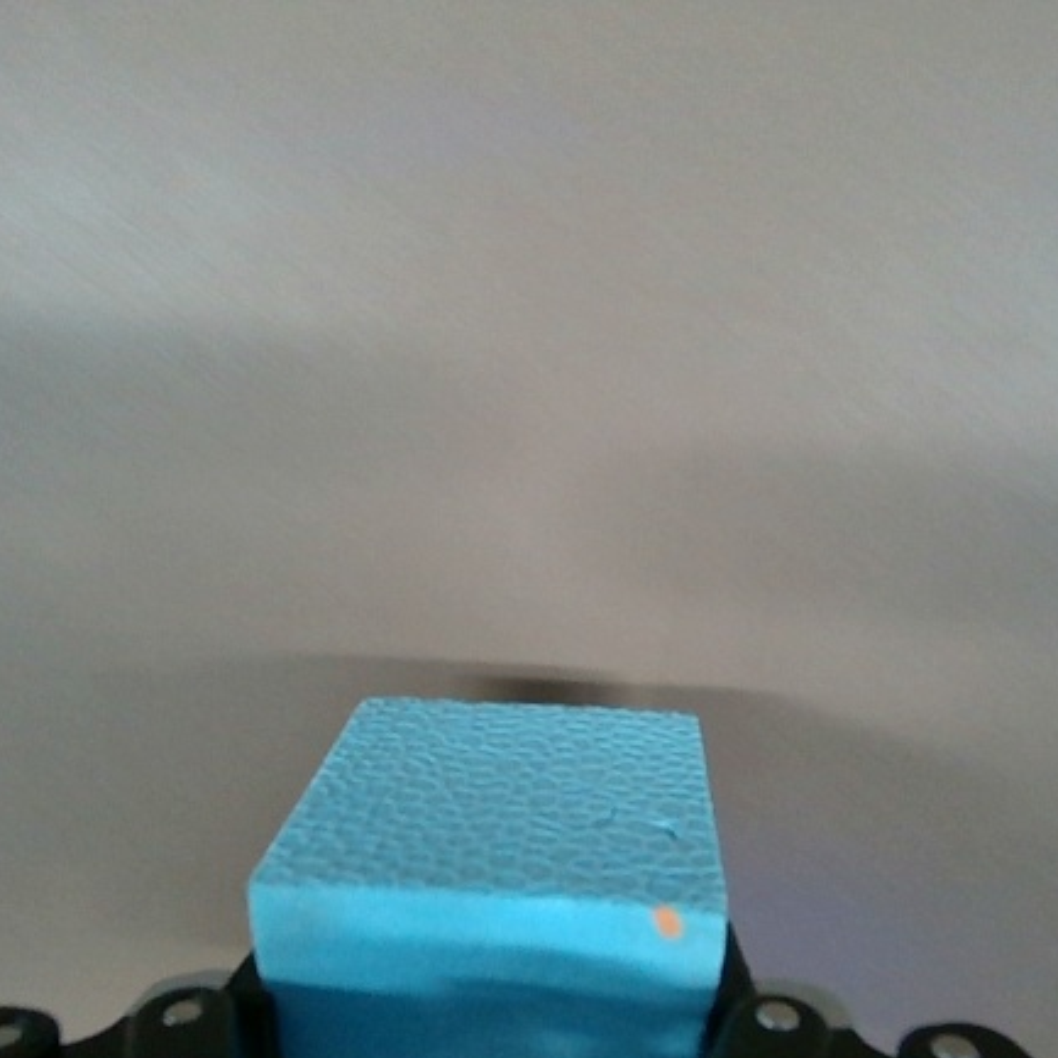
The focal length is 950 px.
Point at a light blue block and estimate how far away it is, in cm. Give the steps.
Location: (489, 890)
Opposite edges: (255, 935), (724, 935)
Apparent size = 724 - 255 = 469 px
Physical size ≈ 5.8 cm
Depth = focal length · physical size / apparent size = 950 · 5.8 / 469 = 11.7 cm
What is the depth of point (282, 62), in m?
0.173
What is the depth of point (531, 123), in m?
0.173
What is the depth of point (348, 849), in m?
0.121
